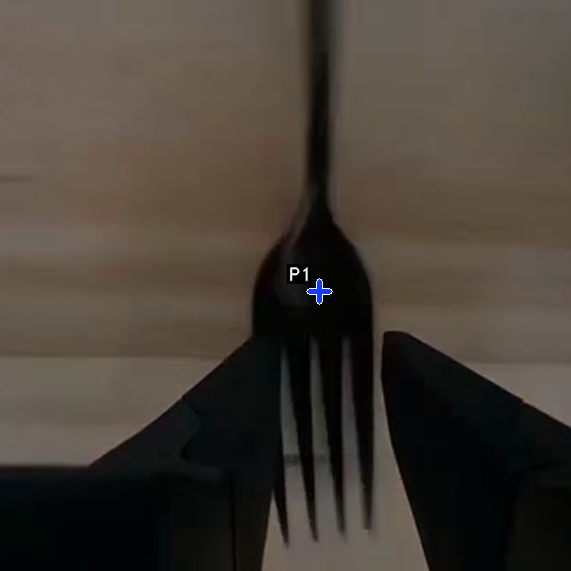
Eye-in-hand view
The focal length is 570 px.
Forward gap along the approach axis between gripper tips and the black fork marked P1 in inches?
0.4
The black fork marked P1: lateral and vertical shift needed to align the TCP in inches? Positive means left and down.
0.1, -0.4
